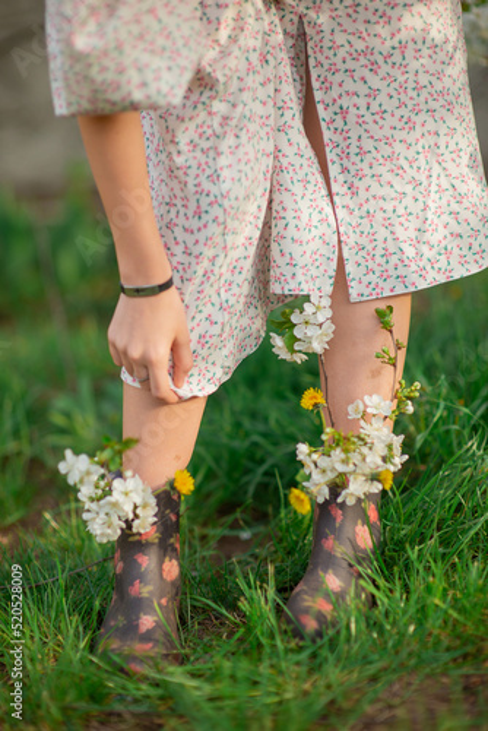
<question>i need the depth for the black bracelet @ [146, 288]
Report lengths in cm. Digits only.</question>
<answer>114</answer>
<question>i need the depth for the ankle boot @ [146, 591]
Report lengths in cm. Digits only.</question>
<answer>122</answer>
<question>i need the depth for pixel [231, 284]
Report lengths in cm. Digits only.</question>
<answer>121</answer>
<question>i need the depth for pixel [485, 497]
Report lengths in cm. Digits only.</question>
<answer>131</answer>
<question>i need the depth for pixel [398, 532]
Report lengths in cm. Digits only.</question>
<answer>130</answer>
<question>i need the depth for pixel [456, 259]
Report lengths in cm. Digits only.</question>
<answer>125</answer>
